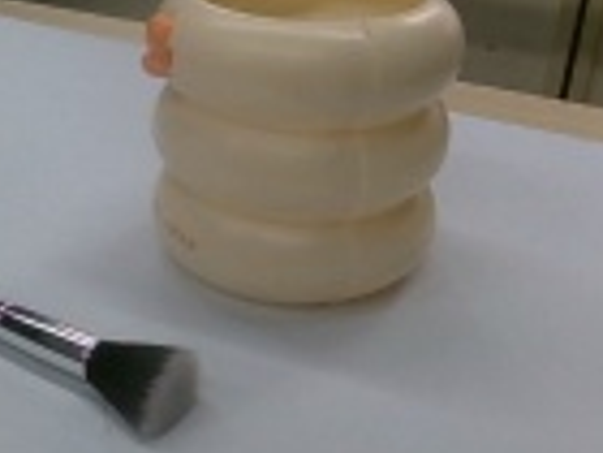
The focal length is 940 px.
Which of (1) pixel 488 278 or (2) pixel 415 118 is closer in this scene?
(2) pixel 415 118

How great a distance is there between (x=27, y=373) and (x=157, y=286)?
0.207ft

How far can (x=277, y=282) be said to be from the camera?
12.36 inches

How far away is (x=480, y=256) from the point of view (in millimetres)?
366

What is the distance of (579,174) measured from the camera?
43.6cm

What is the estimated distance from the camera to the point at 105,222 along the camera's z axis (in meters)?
0.368

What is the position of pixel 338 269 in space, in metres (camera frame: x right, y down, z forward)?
(0.011, 0.014, 0.316)

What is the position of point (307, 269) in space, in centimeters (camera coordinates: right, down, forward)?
(0.1, 1.4, 31.2)

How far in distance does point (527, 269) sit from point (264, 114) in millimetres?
128

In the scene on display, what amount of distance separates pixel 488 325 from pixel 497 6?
131.7 cm

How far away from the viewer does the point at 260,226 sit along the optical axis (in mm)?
308

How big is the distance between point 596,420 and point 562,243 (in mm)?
106

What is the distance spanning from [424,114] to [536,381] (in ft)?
0.295

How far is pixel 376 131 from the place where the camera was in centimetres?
29.9

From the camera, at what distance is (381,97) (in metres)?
0.290

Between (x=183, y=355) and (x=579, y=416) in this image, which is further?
(x=579, y=416)

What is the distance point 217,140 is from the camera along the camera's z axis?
0.299 m

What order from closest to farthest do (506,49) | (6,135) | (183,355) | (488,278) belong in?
(183,355), (488,278), (6,135), (506,49)

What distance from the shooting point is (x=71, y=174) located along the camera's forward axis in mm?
401

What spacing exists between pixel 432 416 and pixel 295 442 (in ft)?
0.139

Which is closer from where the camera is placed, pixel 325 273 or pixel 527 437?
pixel 527 437

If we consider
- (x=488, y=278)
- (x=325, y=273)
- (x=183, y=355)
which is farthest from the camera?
(x=488, y=278)

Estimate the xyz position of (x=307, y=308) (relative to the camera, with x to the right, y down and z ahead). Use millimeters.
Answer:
(1, 28, 325)
